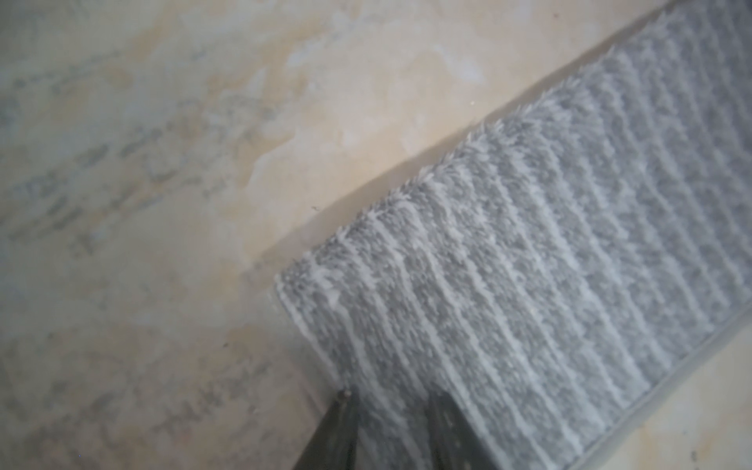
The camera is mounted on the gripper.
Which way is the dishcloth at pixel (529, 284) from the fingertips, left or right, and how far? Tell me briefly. My estimate is 2.1 in to the right.
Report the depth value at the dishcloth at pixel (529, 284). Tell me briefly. 3.8 in.
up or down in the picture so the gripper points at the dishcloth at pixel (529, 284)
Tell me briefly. Head up to aim at the dishcloth at pixel (529, 284).
